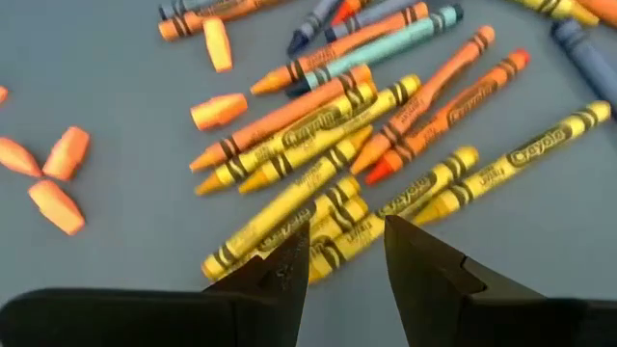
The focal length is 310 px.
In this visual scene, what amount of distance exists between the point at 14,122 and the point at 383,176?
0.617 ft

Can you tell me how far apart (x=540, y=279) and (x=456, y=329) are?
0.078 m

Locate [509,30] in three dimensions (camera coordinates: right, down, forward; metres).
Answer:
(0.094, -0.069, 0.147)

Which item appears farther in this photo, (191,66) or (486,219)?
(191,66)

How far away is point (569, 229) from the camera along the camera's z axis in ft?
0.388

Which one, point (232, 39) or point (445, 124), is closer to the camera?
point (445, 124)

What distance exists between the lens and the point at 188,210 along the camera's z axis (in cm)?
13.7

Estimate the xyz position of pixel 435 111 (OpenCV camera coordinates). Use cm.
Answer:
(5.5, -2.9, 13.8)

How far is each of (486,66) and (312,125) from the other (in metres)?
0.085

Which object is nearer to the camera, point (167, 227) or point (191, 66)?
point (167, 227)

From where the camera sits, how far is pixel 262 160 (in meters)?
0.135

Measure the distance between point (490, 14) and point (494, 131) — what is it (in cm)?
6.2

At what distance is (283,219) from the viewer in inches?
5.11

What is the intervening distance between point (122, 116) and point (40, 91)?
5.4 cm

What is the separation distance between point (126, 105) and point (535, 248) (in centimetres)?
19.3

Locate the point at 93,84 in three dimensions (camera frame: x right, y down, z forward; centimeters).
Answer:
(-11.4, -4.8, 16.2)

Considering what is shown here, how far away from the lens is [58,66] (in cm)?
16.8

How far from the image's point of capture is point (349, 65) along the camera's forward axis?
14.5cm

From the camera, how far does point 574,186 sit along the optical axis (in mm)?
123

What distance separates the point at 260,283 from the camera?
61 millimetres

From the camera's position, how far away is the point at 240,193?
13.6 centimetres
